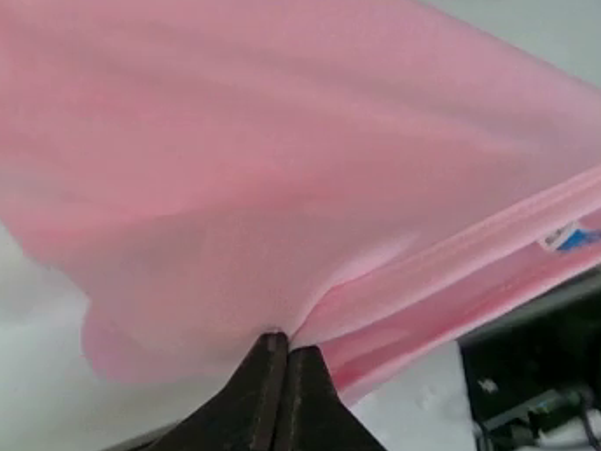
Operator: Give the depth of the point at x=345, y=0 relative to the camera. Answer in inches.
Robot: 9.4 inches
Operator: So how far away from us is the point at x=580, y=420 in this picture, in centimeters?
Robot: 62.4 centimeters
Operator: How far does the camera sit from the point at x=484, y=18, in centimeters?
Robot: 58.3 centimeters
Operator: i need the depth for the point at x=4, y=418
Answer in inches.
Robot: 16.2 inches
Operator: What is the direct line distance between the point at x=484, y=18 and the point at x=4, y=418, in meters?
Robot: 0.474 meters
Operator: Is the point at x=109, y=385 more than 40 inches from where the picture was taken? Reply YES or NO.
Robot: NO
